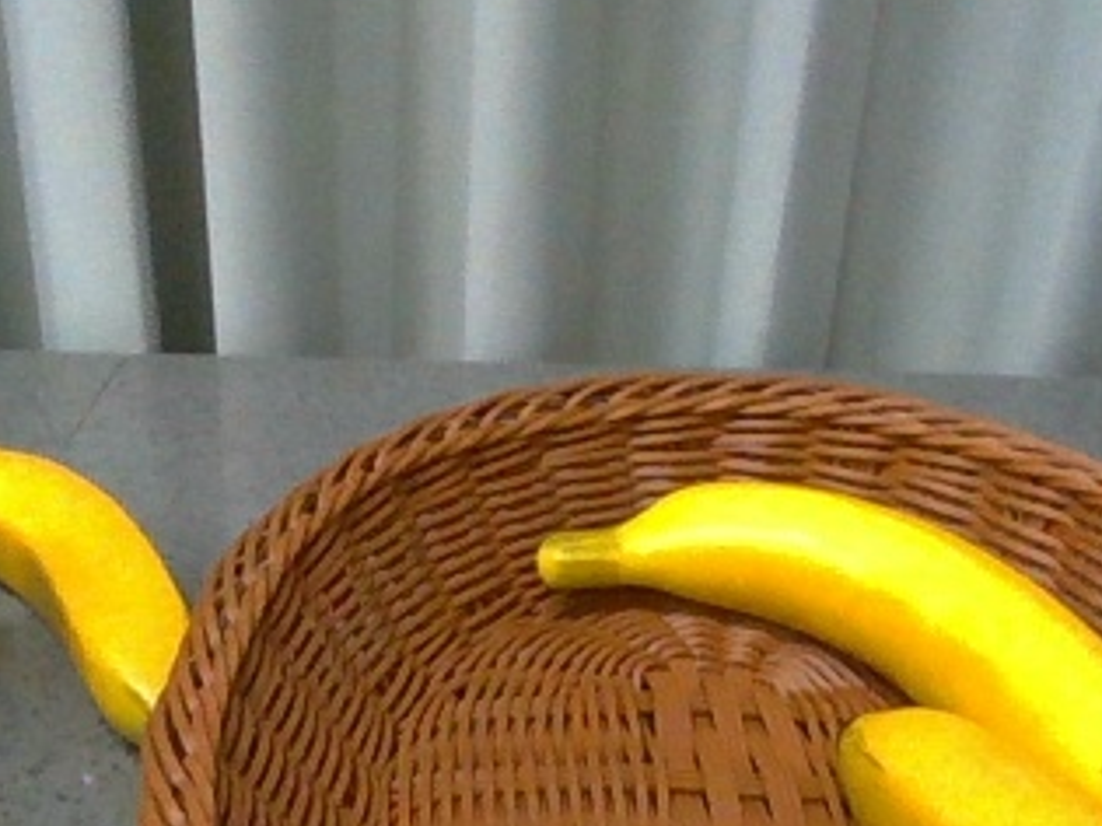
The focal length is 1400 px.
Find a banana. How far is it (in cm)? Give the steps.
Location: (15, 516)
Opposite edges: (13, 589), (104, 492)
Size in pixels = √((104 - 13)² + (589 - 492)²) = 133 px
Real size ≈ 4.0 cm
Depth = focal length · real size / size in pixels = 1400 · 4.0 / 133 = 42.1 cm
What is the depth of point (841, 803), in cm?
34.0
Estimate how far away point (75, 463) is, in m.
0.54
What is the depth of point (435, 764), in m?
0.35
